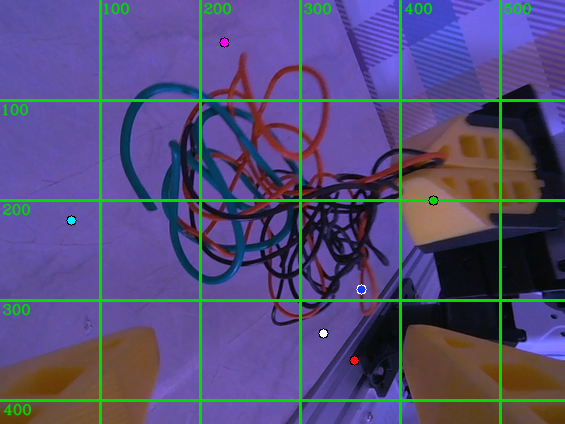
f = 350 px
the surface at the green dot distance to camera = 13 centimetres
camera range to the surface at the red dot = 40 centimetres
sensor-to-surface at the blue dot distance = 45 centimetres
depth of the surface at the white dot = 37 centimetres
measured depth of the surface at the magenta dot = 37 centimetres
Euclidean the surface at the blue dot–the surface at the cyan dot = 34 centimetres
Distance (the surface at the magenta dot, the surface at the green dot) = 32 centimetres
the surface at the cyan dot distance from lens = 22 centimetres
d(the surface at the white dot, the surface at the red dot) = 7 centimetres
